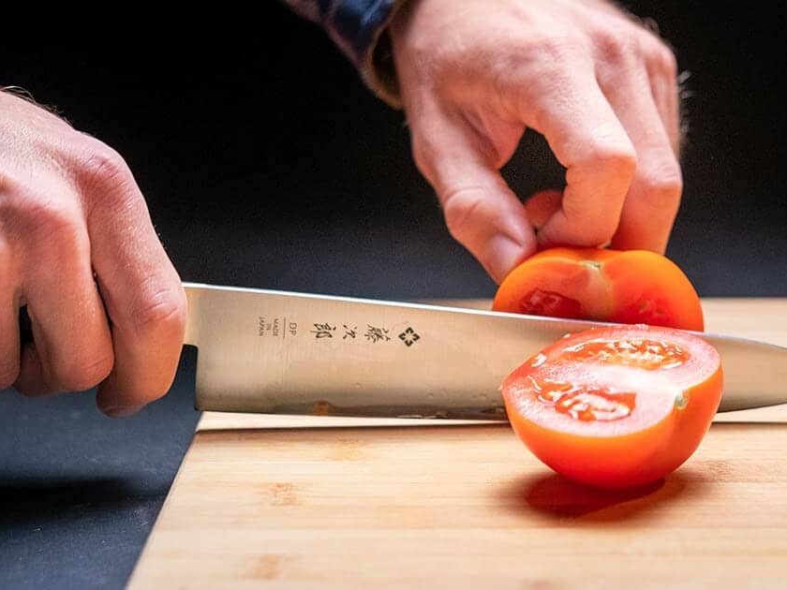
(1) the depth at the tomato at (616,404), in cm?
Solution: ~56.0 cm.
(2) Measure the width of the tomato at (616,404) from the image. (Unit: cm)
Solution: ~6.5 cm.
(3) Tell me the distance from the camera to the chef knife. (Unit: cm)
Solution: ~63.6 cm.
